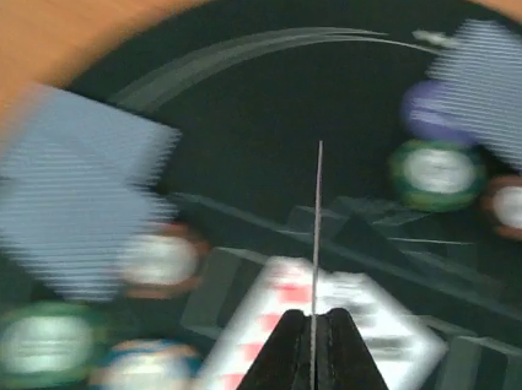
<question>Would nudging the camera leftward bring the green chip seen at (437, 174) closer to the middle of the view?</question>
<answer>no</answer>
<question>Would a person facing the camera need to reach to their right to get the green chip seen at (437, 174)?</question>
<answer>no</answer>
